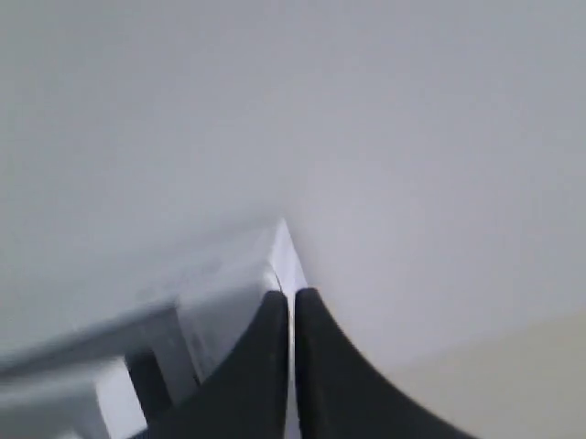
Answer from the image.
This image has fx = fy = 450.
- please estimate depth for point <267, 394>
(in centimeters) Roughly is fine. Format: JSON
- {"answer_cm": 7}
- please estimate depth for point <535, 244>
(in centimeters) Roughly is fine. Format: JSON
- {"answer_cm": 54}
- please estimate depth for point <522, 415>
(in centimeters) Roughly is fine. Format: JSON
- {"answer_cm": 48}
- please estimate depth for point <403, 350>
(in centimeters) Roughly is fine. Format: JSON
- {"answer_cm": 56}
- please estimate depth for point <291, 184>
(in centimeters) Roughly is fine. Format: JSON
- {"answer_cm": 53}
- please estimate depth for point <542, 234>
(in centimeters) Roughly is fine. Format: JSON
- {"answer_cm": 54}
